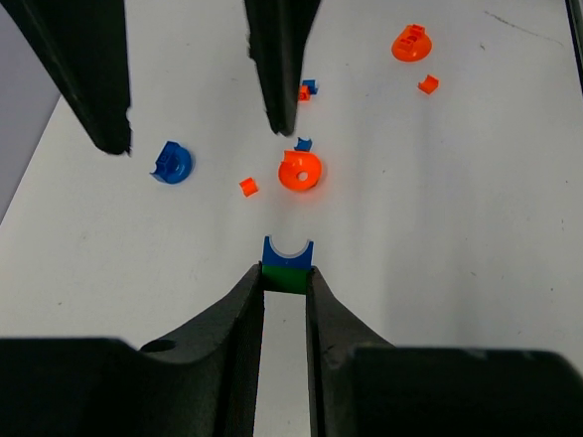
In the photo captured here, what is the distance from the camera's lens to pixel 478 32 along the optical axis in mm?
454

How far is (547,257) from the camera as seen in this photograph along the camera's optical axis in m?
0.332

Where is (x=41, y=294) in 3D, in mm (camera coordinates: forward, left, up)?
(457, 294, -89)

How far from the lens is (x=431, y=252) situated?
0.361 m

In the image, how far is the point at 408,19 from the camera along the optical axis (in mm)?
491

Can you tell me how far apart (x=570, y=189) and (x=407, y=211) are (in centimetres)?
14.8

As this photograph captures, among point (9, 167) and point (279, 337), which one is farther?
point (9, 167)

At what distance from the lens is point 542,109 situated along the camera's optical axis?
15.41 inches

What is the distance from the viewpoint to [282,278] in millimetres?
130

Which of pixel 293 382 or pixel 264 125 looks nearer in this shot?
pixel 293 382

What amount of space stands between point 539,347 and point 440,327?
0.254 feet

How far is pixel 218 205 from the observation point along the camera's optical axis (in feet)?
1.460

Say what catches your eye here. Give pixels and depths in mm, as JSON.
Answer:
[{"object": "green brick", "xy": [285, 279], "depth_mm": 130}]

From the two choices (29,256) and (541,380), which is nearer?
(541,380)

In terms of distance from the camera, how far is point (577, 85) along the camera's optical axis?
39.3 cm

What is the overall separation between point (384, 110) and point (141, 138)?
31.7 cm

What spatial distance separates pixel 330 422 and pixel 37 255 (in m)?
0.555

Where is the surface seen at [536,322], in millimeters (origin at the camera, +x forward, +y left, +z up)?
(314, -204, -86)
